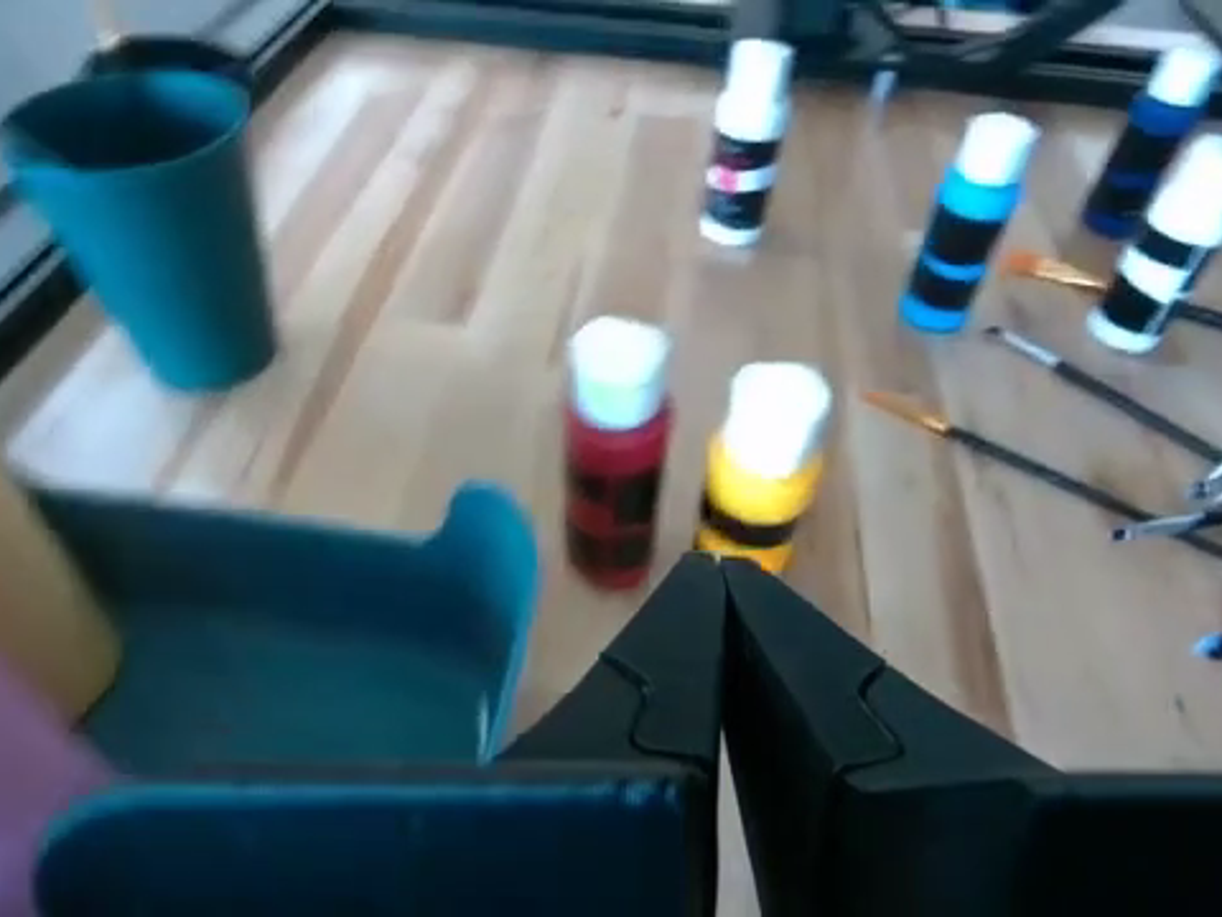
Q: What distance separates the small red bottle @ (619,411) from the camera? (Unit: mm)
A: 236 mm.
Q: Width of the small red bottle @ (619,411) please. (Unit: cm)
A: 3 cm.
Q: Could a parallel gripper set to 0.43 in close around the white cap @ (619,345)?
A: No.
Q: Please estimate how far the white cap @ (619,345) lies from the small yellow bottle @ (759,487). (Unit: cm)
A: 6 cm.
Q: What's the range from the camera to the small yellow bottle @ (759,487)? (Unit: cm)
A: 23 cm.
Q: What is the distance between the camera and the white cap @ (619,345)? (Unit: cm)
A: 23 cm.
